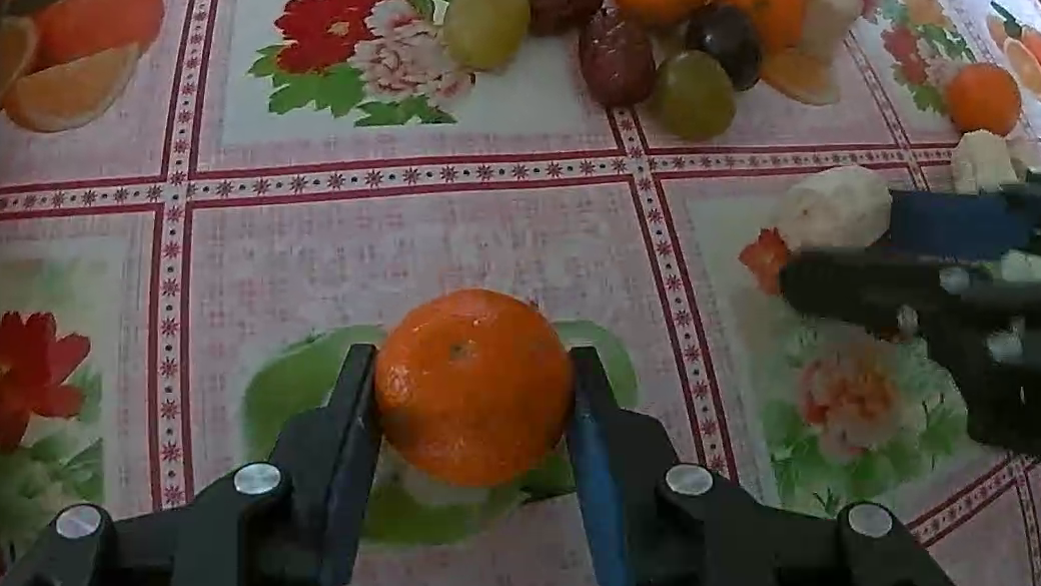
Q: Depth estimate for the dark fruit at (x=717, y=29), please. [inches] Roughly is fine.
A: 7 inches
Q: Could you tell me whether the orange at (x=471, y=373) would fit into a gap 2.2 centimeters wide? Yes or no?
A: no
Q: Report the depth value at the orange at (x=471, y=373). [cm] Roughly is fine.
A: 10 centimeters
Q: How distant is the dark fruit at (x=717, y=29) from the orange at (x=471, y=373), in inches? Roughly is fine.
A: 5 inches
